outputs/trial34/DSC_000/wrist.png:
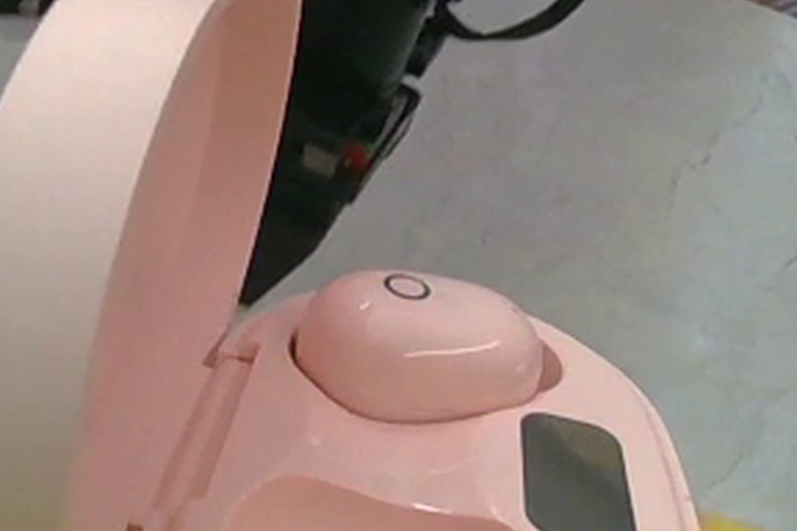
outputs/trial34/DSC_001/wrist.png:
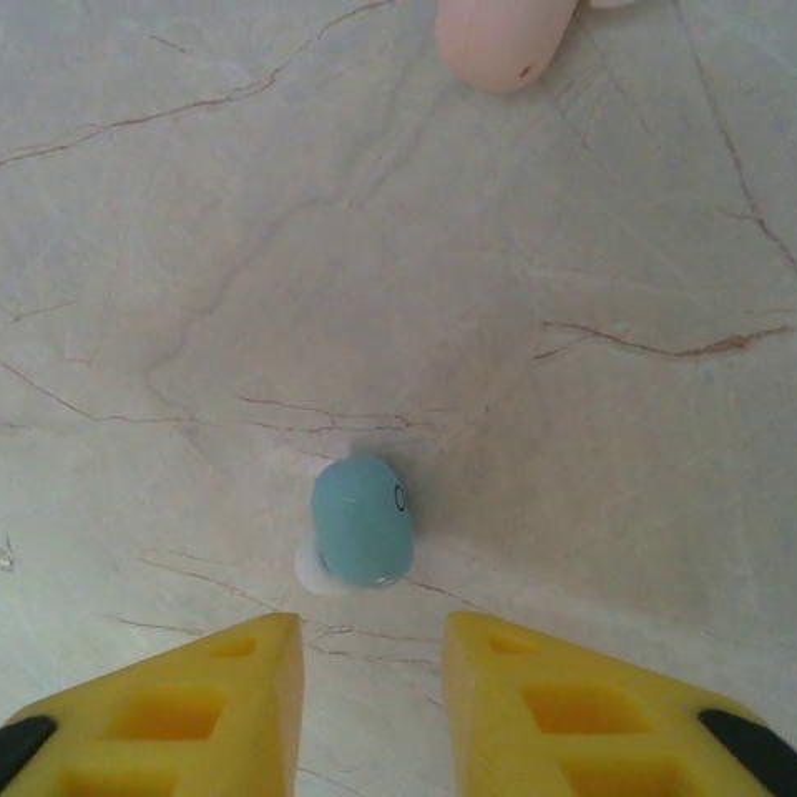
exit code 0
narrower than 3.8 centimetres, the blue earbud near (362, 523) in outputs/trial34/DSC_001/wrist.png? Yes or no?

yes

